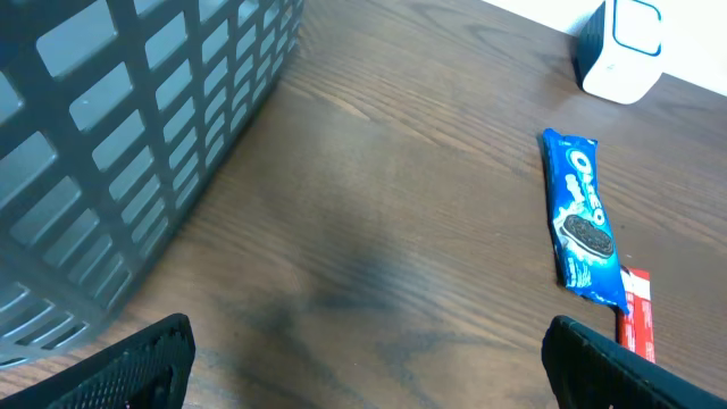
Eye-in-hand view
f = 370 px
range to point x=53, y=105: 10.3 centimetres
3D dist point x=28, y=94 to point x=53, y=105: 0.9 centimetres
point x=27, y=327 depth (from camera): 14.8 centimetres
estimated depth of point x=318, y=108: 36.4 centimetres
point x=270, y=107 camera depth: 35.0 centimetres
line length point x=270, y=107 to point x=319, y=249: 15.1 centimetres
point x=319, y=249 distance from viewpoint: 29.2 centimetres
